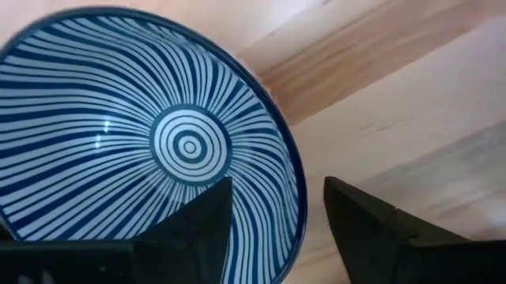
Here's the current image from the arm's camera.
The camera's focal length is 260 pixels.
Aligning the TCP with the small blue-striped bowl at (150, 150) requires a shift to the left.
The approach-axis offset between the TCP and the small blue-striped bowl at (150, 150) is 4.2 centimetres.
